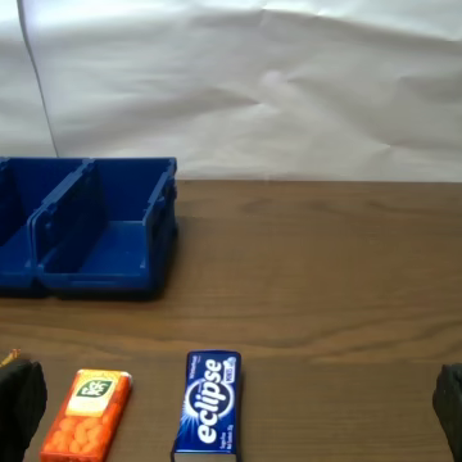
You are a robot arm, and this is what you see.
Could you estimate how far the blue pack is from the gripper's fingertips in each direction? Please give signed x, y, z in meters, where the axes are x right, y up, z backward.
[-0.024, -0.074, -0.159]
